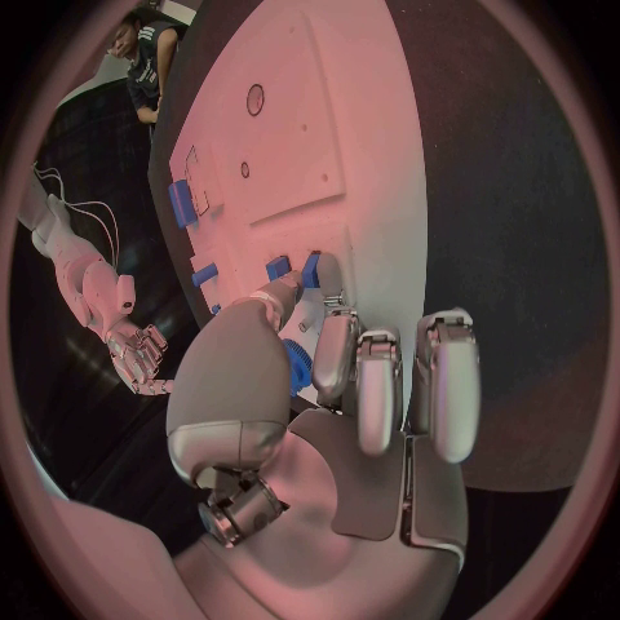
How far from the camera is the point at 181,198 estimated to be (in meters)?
0.202

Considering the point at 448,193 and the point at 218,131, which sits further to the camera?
the point at 218,131

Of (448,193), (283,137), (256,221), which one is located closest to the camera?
(448,193)

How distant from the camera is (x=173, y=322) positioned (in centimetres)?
83.1

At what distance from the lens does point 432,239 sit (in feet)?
0.298

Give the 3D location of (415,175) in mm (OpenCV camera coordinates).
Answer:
(59, -62, 79)

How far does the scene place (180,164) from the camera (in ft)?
0.675

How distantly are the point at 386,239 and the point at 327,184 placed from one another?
50mm

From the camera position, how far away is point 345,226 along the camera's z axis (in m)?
0.116

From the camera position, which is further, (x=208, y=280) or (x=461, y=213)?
(x=208, y=280)

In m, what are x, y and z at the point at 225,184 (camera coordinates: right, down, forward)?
(-0.097, -0.113, 0.164)

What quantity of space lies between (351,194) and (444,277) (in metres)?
0.076

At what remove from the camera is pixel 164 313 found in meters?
0.781

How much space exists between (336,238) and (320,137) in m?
0.057

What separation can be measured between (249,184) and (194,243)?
0.666 feet

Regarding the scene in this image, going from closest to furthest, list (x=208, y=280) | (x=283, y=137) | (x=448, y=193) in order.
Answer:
(x=448, y=193), (x=283, y=137), (x=208, y=280)

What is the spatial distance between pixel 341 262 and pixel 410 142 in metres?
0.079

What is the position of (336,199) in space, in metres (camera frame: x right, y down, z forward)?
(0.017, -0.062, 0.113)

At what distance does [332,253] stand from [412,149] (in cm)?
7.8

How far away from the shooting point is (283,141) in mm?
108

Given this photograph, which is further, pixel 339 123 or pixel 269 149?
pixel 269 149

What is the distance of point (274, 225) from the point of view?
0.154 meters

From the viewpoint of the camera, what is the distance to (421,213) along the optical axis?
87 mm
